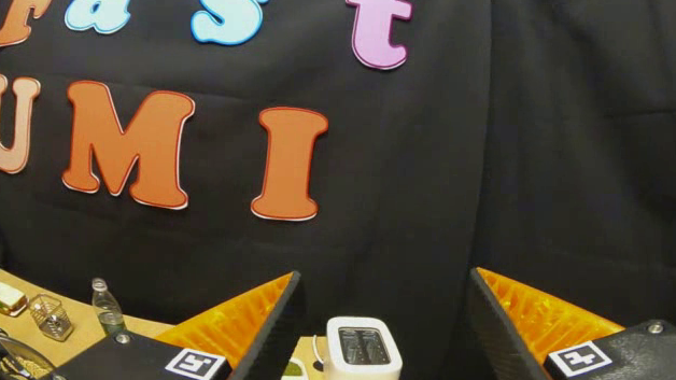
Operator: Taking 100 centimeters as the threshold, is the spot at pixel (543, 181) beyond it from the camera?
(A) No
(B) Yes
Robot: (A) No
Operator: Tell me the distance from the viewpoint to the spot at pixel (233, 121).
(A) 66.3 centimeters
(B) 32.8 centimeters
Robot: (A) 66.3 centimeters
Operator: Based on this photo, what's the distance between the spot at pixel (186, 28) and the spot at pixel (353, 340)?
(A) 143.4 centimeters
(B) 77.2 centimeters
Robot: (B) 77.2 centimeters
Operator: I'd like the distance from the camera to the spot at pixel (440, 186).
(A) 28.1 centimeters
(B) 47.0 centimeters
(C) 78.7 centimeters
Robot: (C) 78.7 centimeters
